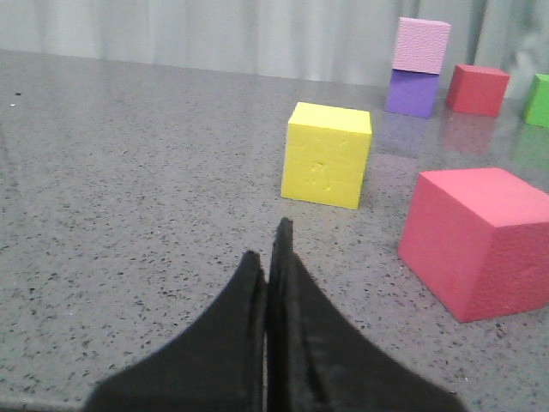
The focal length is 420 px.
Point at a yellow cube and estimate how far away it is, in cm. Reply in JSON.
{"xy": [326, 154], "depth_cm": 30.9}
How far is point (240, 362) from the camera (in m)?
0.065
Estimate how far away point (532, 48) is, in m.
0.712
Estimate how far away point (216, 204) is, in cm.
31.1
